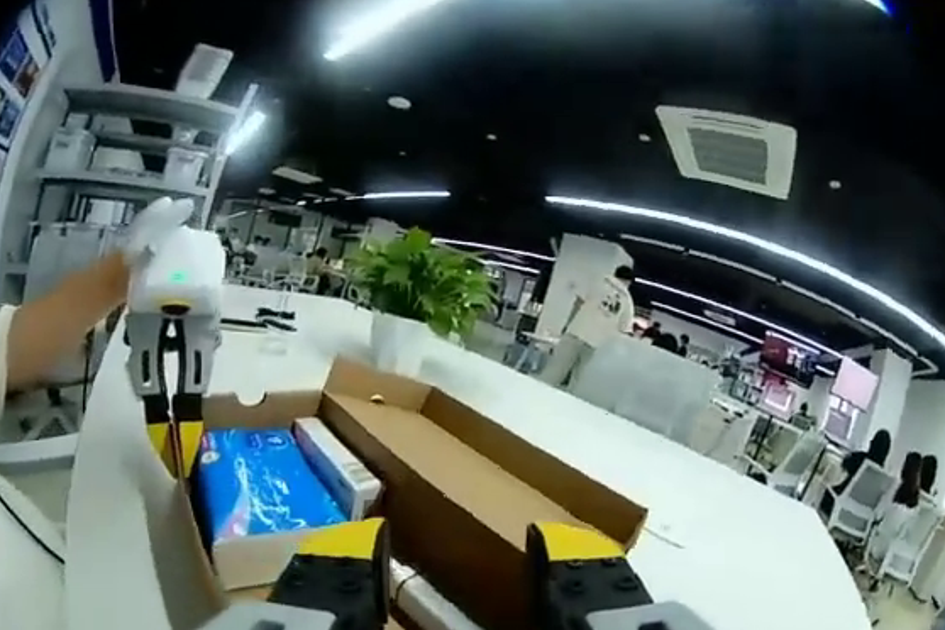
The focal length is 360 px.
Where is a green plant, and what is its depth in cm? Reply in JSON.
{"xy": [412, 278], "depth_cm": 76.2}
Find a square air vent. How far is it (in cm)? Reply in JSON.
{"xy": [710, 134], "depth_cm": 144.0}
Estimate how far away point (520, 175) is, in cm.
368.6
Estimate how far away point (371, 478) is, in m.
0.263
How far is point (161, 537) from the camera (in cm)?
18.6
